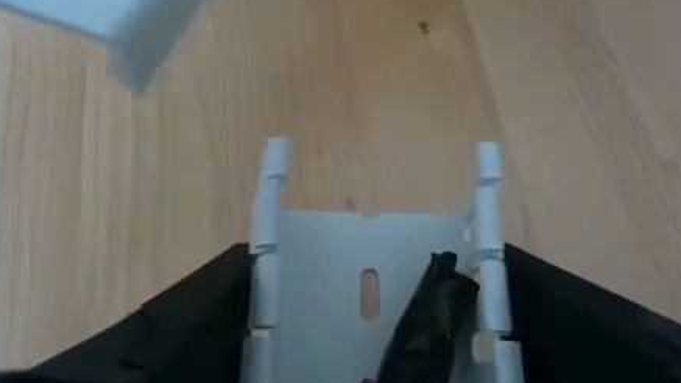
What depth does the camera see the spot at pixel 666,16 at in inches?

~6.6 inches.

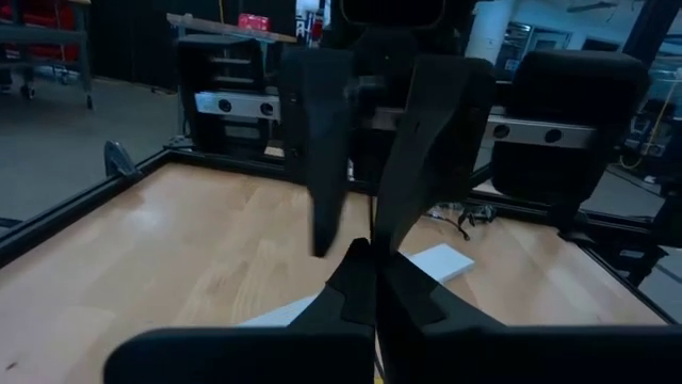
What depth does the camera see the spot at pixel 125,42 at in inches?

~137.7 inches.

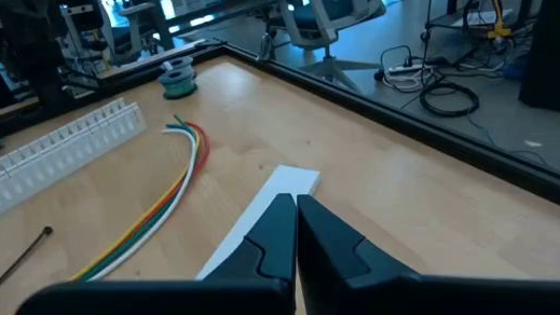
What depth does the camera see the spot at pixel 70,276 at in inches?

~12.5 inches.

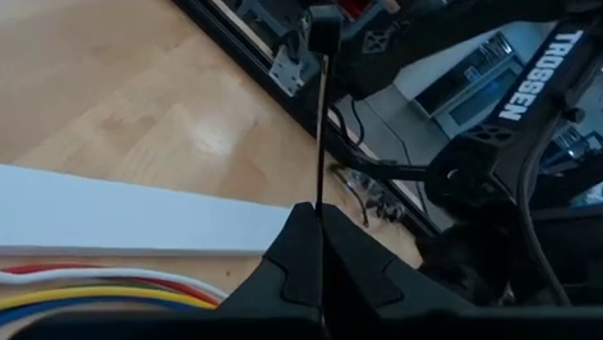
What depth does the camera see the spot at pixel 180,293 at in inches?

~10.4 inches.

